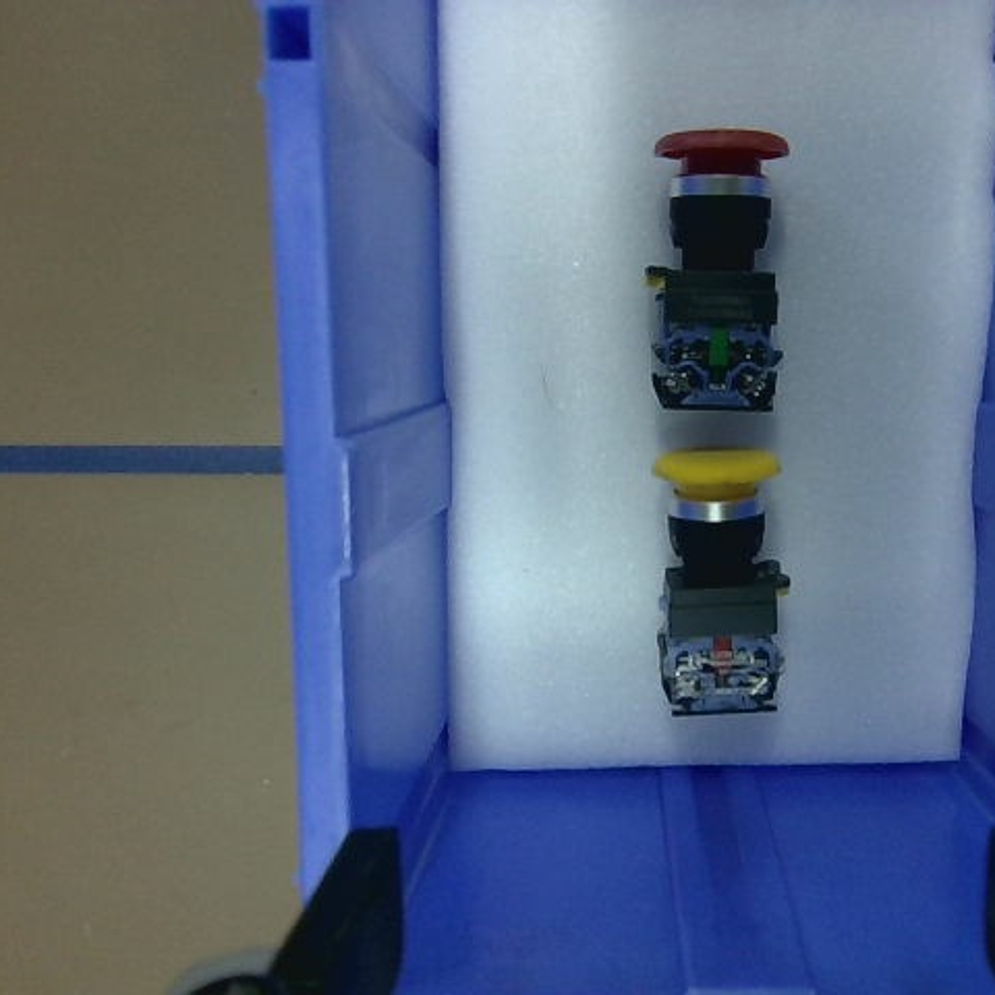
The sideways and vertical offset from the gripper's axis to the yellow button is 10 mm to the right and 51 mm up.
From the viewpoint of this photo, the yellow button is 281 mm away.
